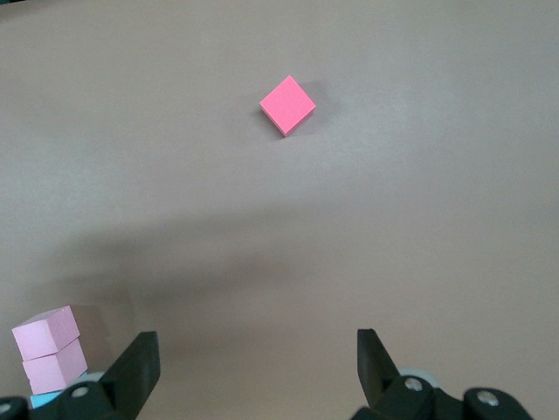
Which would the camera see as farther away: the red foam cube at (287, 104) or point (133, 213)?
My answer is point (133, 213).
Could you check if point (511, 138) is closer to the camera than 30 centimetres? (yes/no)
no
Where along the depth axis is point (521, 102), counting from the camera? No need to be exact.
Close to 53 centimetres.
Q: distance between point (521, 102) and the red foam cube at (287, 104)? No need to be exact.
That's roughly 37 centimetres.
